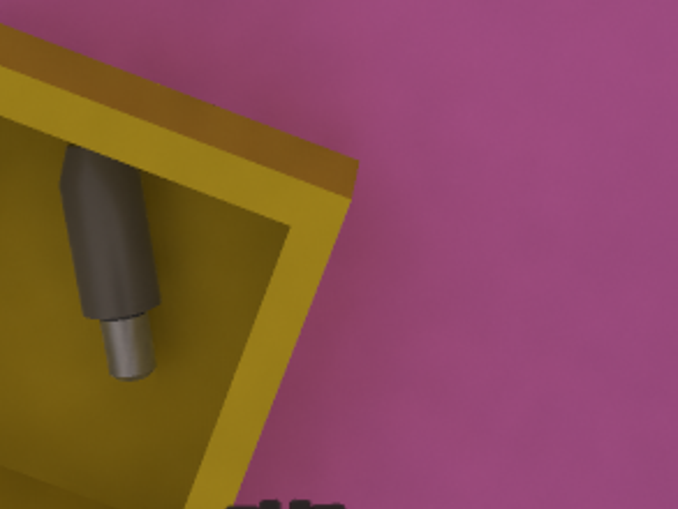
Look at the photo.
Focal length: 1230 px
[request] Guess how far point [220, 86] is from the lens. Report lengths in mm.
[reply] Roughly 237 millimetres.
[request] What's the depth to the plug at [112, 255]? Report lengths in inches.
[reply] Roughly 8.9 inches.
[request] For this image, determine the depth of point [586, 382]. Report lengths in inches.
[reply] Roughly 9.7 inches.
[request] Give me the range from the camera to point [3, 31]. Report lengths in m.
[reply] Roughly 0.229 metres.
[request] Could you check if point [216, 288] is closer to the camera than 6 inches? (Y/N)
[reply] N.
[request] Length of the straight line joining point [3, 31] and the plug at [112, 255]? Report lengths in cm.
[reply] Roughly 4.7 centimetres.
